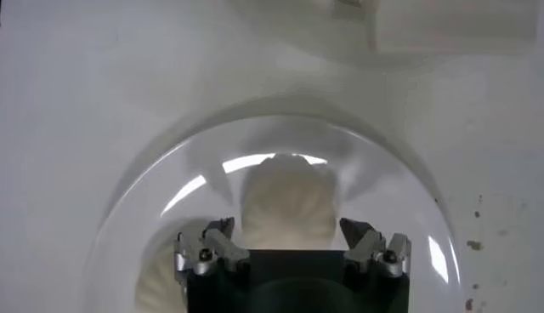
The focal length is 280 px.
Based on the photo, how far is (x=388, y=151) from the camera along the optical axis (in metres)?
0.263

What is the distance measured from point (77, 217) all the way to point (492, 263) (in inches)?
15.17

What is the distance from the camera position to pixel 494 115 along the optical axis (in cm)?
27.2

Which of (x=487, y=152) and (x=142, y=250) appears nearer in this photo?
(x=142, y=250)

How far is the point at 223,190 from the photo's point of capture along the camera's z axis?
0.244 m

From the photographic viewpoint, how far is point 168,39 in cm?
24.9

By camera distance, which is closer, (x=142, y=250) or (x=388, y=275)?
(x=388, y=275)

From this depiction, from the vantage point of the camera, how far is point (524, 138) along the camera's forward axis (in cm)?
27.4

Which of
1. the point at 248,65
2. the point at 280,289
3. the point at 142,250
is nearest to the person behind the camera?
the point at 280,289

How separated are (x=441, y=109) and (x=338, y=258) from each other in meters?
0.194

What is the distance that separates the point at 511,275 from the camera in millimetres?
272

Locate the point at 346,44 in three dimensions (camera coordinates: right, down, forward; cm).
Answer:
(6.6, -10.7, 26.1)

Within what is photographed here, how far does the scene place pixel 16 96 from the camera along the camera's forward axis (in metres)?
0.238

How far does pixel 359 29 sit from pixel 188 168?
0.200 meters

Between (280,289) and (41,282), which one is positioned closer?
(280,289)

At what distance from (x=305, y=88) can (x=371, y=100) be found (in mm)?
63

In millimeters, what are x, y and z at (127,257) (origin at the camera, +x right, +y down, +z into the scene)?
(-120, 79, 228)

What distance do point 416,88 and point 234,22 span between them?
0.180m

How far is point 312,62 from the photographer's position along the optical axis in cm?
25.9

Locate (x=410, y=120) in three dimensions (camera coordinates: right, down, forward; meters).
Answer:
(0.127, -0.037, 0.265)

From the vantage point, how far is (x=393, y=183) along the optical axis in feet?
0.814

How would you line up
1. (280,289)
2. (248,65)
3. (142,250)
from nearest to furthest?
(280,289) < (142,250) < (248,65)

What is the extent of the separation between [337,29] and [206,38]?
0.397 feet
